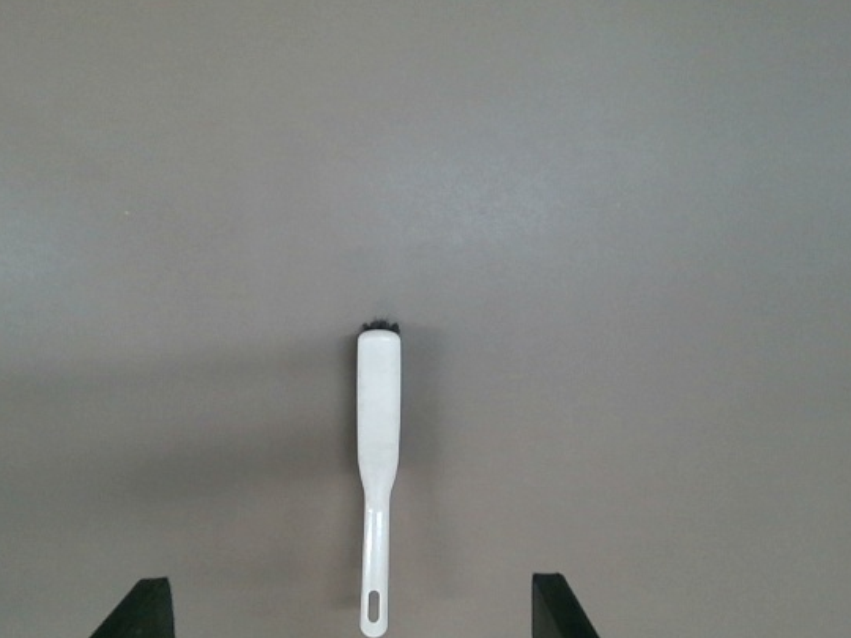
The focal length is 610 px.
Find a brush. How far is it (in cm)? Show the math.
Pixel: (379, 440)
Endpoints: (379, 328), (379, 637)
Apparent size = 637 - 328 = 309 px
Physical size ≈ 28.8 cm
Distance from the camera = focal length * physical size / apparent size = 610 * 28.8 / 309 = 56.9 cm
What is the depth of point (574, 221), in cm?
56.2
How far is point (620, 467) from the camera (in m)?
0.604
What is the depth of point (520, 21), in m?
0.531
